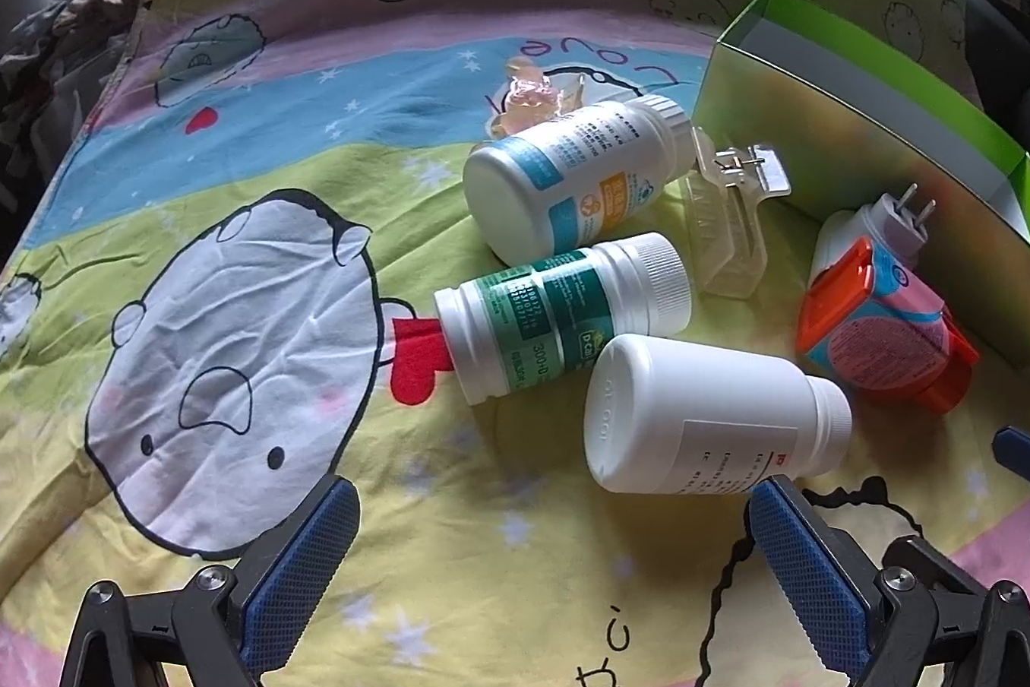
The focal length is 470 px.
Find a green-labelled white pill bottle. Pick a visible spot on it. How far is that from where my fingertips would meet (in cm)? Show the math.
Where the fingertips would meet: pixel (554, 464), depth ~ 13.1 cm
Green-labelled white pill bottle: pixel (559, 309), depth ~ 13.9 cm
Ahead = object depth - fingertip depth = 13.9 - 13.1 = 0.8 cm
Right of the fingertips ~ 0.2 cm
Down from the fingertips ~ -4.5 cm
Distance = sqrt(ahead**2 + right**2 + down**2) = sqrt(0.8**2 + 0.2**2 + (-4.5)**2) = 4.6 cm
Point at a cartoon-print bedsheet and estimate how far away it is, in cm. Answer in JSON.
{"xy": [202, 294], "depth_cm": 15.8}
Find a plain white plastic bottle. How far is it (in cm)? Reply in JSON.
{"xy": [703, 435], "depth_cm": 11.3}
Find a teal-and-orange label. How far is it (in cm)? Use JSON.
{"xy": [567, 180], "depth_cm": 15.6}
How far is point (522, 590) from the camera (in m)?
0.131
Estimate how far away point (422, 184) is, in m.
0.208
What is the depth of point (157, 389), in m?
0.141
